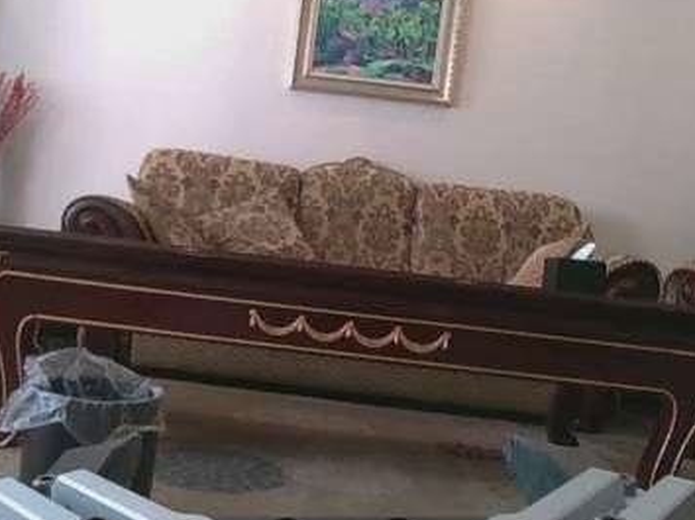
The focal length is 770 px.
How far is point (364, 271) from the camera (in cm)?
168.7
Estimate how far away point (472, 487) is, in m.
1.91
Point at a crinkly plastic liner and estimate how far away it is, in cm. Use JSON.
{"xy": [53, 387], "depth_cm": 129.1}
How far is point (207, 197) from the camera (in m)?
3.52
